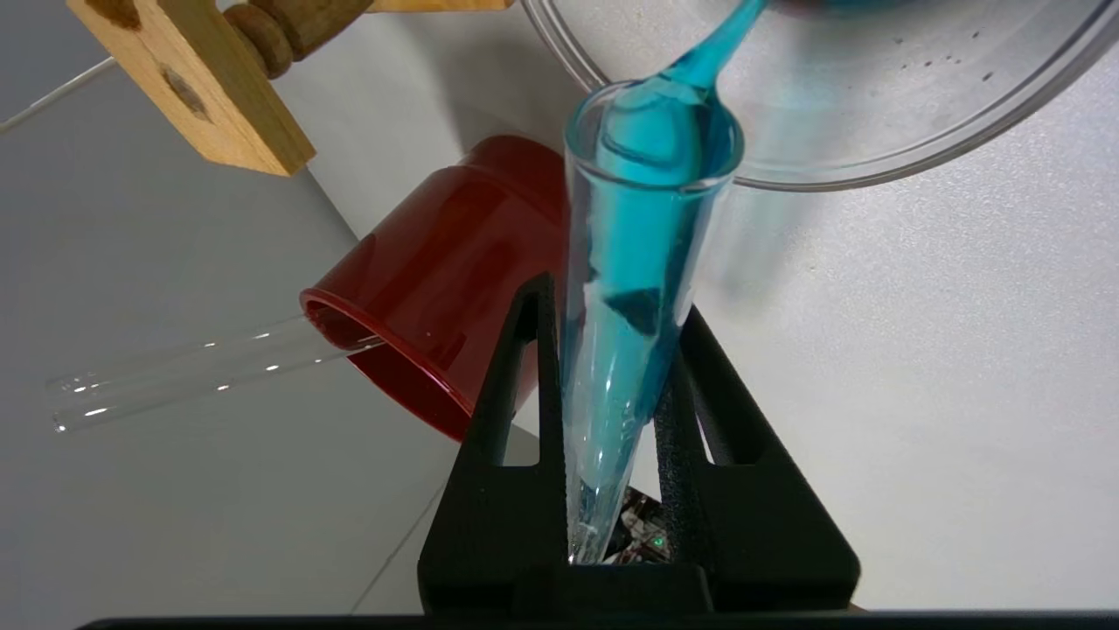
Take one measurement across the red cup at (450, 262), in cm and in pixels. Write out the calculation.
Actual size ≈ 11.2 cm
Endpoints: (372, 380), (531, 141)
Size in pixels = √((531 − 372)² + (380 − 141)²) = 287 px
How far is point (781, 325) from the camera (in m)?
0.201
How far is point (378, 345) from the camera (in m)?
0.220
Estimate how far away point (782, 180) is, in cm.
10.3
